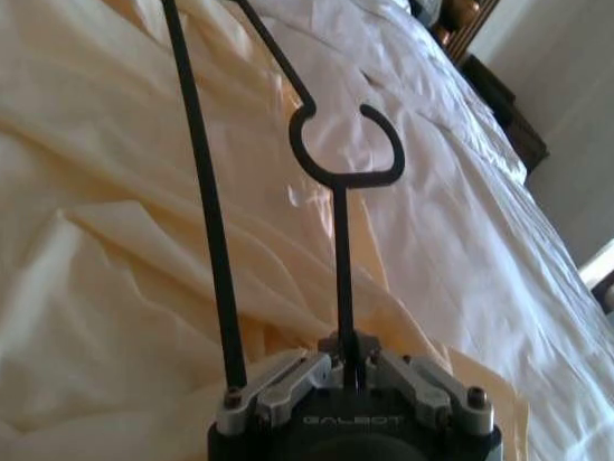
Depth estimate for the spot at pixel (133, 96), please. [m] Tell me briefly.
Along the camera's viewing axis, the spot at pixel (133, 96) is 0.322 m out.
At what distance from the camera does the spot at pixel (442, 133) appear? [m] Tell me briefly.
The spot at pixel (442, 133) has a depth from the camera of 0.947 m.
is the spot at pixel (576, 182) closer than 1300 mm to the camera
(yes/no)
no
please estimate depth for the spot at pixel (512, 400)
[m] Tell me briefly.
The spot at pixel (512, 400) lies at roughly 0.312 m from the camera.
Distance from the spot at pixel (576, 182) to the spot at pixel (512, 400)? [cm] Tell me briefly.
Between the spot at pixel (512, 400) and the spot at pixel (576, 182), the distance is 299.3 cm.
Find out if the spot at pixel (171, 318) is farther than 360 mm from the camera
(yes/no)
no
